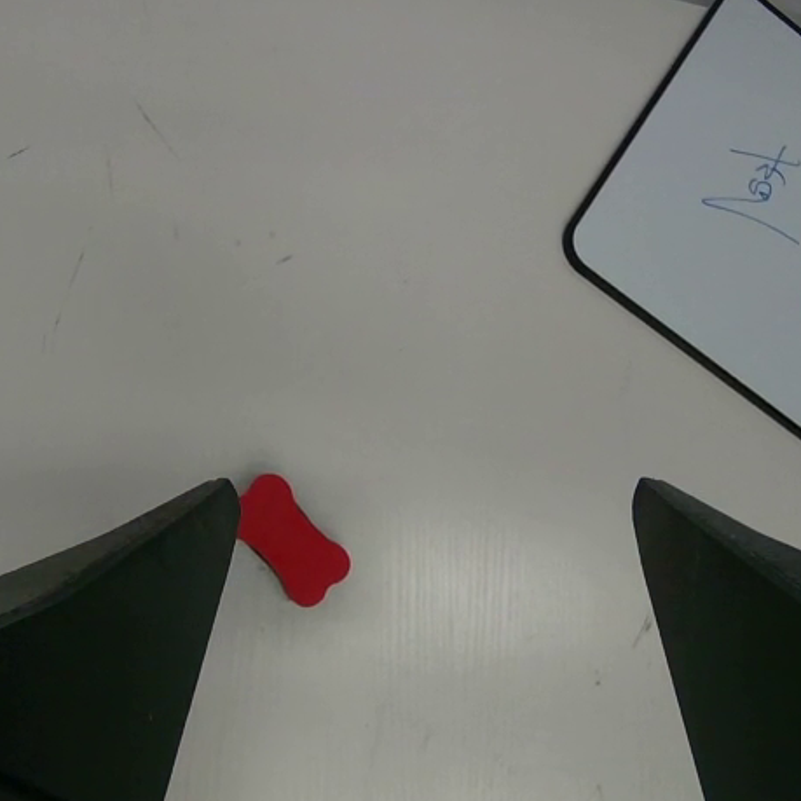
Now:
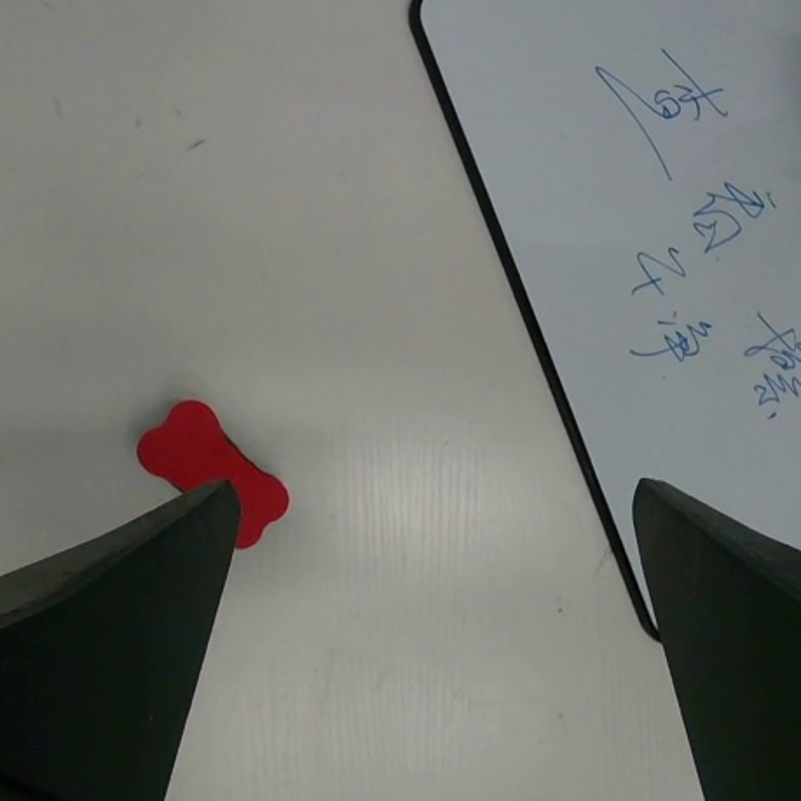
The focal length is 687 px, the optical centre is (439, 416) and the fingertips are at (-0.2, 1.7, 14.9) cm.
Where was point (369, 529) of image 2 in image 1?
[420, 596]
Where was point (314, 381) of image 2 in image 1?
[377, 461]
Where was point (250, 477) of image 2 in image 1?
[317, 543]
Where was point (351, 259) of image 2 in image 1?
[413, 355]
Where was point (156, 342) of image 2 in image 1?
[243, 423]
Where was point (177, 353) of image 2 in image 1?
[260, 432]
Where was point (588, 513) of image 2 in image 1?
[629, 592]
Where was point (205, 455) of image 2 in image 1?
[279, 523]
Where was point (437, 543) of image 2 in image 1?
[482, 612]
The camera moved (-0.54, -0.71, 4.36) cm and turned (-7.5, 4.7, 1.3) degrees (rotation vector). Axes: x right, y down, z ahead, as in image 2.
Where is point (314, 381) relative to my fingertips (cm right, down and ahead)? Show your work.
In image 1: (377, 461)
Lens distortion: small
Corrected for the turn = (377, 461) rotated by (7.5, -4.7, -1.3) degrees = (320, 373)
Disparity in y = 373 - 381 = -8 px, too small to triangulate
Depth ≈ 35.6 cm
Right of the camera = (x - centre x) * depth / focal length = (314 - 439) * 35.6 / 687 = -6.5 cm
Down from the camera = (y - centre y) * depth / focal length = (381 - 416) * 35.6 / 687 = -1.8 cm
Offset = (right, down, depth) - fingertips = (-6.5, -1.8, 35.6) - (-0.2, 1.7, 14.9) = (-6.3, -3.5, 20.7) cm
Is that point where the fingertips would close? no
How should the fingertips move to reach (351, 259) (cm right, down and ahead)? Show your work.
In image 1: (413, 355)
Lens distortion: small
Corrected for the turn = (413, 355) rotated by (7.5, -4.7, -1.3) degrees = (353, 263)
Disparity in y = 263 - 259 = 4 px, too small to triangulate
Depth ≈ 36.6 cm
Right of the camera = (x - centre x) * depth / focal length = (351 - 439) * 36.6 / 687 = -4.7 cm
Down from the camera = (y - centre y) * depth / focal length = (259 - 416) * 36.6 / 687 = -8.4 cm
Offset = (right, down, depth) - fingertips = (-4.7, -8.4, 36.6) - (-0.2, 1.7, 14.9) = (-4.5, -10.1, 21.7) cm
Is that point where the fingertips would close? no
